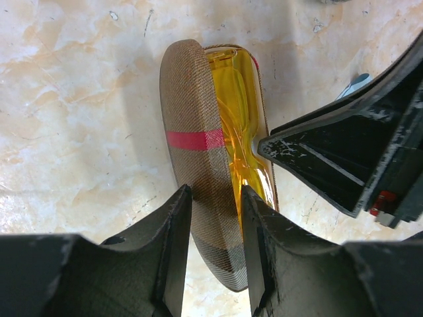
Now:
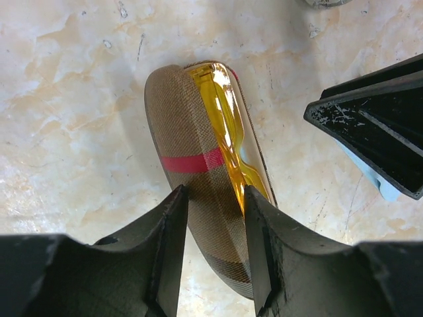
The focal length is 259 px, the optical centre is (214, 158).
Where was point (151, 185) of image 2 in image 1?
[149, 168]
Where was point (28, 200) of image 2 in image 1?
[17, 174]
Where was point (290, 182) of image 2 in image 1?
[286, 174]
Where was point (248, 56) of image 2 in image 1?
[254, 43]
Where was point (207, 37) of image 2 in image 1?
[215, 20]
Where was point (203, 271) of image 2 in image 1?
[196, 259]
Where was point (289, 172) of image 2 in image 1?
hidden
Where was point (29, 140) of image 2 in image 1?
[23, 109]
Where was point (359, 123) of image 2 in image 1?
moved
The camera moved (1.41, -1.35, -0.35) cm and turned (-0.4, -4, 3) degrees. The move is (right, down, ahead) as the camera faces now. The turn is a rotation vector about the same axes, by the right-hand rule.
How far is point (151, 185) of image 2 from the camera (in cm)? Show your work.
In image 1: (149, 168)
Lens distortion: small
Corrected for the turn = (149, 168) rotated by (0.4, 4, -3) degrees = (168, 169)
Disparity in x = 168 - 151 = 17 px
Pixels from centre = 168 - 214 = -46 px
Depth = (focal length * move right - pixels from centre * move ahead) / disparity = (259 * 1.41 - (-46) * (-0.35)) / 17 = (365.19 - 16.1) / 17 = 349.09 / 17 = 20.5 cm
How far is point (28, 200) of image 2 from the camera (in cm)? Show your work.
In image 1: (17, 174)
Lens distortion: small
Corrected for the turn = (17, 174) rotated by (0.4, 4, -3) degrees = (45, 181)
Disparity in y = 181 - 200 = -19 px
Pixels from centre = 181 - 158 = 23 px
Depth = (focal length * move down - pixels from centre * move ahead) / disparity = (259 * (-1.35) - 23 * (-0.35)) / (-19) = (-349.65 - (-8.05)) / (-19) = -341.6 / (-19) = 18.0 cm
